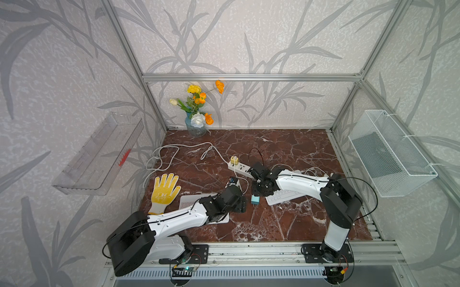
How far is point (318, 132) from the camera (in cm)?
121.9
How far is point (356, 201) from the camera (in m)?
0.50
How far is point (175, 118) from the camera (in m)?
1.21
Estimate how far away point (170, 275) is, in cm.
70.1
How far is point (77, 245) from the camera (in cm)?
61.6
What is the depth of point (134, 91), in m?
0.94
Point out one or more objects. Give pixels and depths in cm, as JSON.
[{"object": "grey power strip cable", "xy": [174, 145], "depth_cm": 113.7}, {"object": "glass vase with flowers", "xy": [196, 121], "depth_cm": 90.1}]
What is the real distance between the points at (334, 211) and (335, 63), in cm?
79.4
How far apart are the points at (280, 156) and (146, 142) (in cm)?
81.4
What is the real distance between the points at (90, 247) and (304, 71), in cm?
124.8
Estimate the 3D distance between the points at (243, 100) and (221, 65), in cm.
25.3
